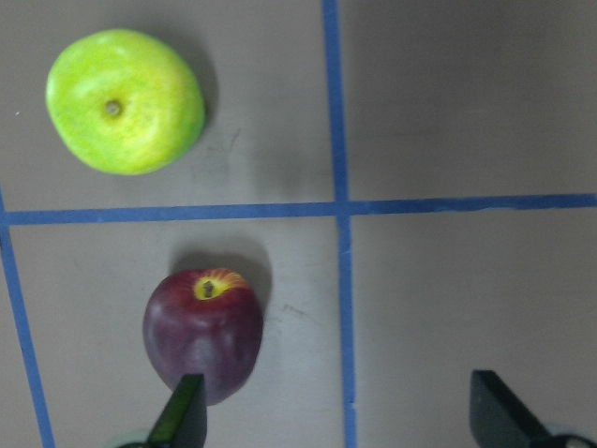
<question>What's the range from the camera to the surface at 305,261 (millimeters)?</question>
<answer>293 millimeters</answer>
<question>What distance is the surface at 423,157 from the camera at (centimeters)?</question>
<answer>27.7 centimeters</answer>
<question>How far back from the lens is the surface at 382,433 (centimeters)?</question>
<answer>32.3 centimeters</answer>
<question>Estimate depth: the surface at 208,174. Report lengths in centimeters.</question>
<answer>28.0 centimeters</answer>
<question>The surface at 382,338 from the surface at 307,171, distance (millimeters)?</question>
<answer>129 millimeters</answer>
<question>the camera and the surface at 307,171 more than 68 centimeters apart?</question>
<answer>no</answer>
